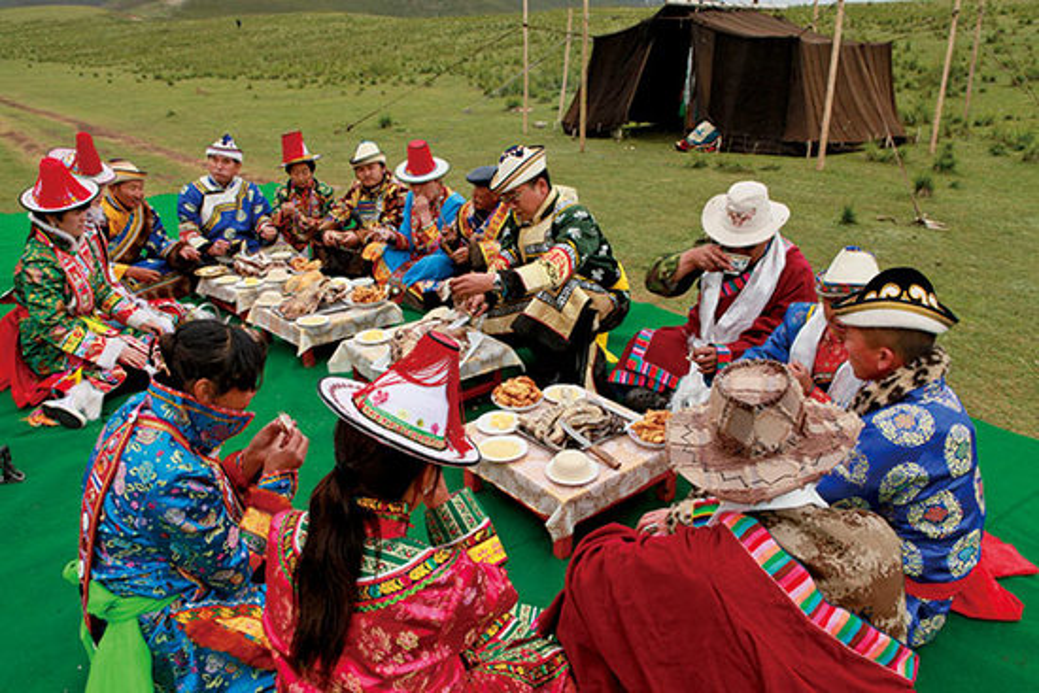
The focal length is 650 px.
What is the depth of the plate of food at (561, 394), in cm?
421.1
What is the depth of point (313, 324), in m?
5.50
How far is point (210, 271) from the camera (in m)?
6.84
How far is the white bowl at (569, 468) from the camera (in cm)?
335.2
